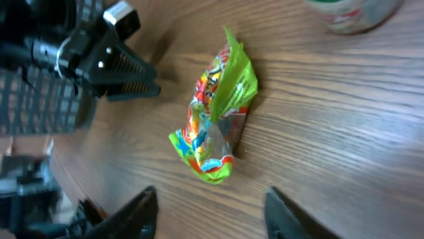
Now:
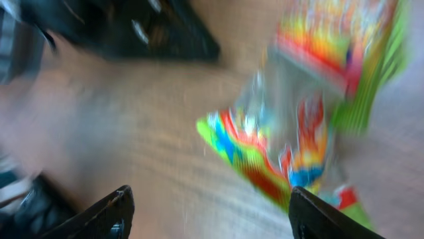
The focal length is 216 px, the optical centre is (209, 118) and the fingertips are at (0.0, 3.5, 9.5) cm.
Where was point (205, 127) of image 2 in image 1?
[174, 138]
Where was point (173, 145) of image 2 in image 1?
[165, 159]
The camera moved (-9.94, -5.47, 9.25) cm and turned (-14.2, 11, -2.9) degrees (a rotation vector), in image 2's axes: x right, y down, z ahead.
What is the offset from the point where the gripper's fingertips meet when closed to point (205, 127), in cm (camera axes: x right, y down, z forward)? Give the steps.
Match in image 1: (174, 138)
Lens distortion: small
Without the rotation = (174, 138) rotated by (14.2, -11, 2.9) degrees = (129, 81)
Parallax in x = 129 - 205 = -76 px
Pixels from centre = 129 - 209 = -80 px
Depth = (focal length * move right - pixels from centre * move ahead) / parallax = (216 * (-9.94) - (-80) * 9.25) / (-76) = (-2147.04 - (-740)) / (-76) = -1407.04 / (-76) = 18.5 cm
Right of the camera = (x - centre x) * depth / focal length = (205 - 209) * 18.5 / 216 = -0.3 cm
Down from the camera = (y - centre y) * depth / focal length = (127 - 118) * 18.5 / 216 = 0.8 cm
Offset = (right, down, depth) - fingertips = (-0.3, 0.8, 18.5) - (0.0, 3.5, 9.5) = (-0.3, -2.7, 9.0) cm
If I closed now, would that point be between the fingertips? no
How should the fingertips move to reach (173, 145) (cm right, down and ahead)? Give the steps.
Match in image 1: (165, 159)
Lens distortion: small
Without the rotation = (165, 159) rotated by (14.2, -11, 2.9) degrees = (120, 102)
Parallax in x = 120 - 173 = -53 px
Pixels from centre = 120 - 209 = -89 px
Depth = (focal length * move right - pixels from centre * move ahead) / parallax = (216 * (-9.94) - (-89) * 9.25) / (-53) = (-2147.04 - (-823.25)) / (-53) = -1323.79 / (-53) = 25.0 cm
Right of the camera = (x - centre x) * depth / focal length = (173 - 209) * 25.0 / 216 = -4.2 cm
Down from the camera = (y - centre y) * depth / focal length = (145 - 118) * 25.0 / 216 = 3.1 cm
Offset = (right, down, depth) - fingertips = (-4.2, 3.1, 25.0) - (0.0, 3.5, 9.5) = (-4.2, -0.4, 15.5) cm
If I closed now, would that point be between the fingertips? no
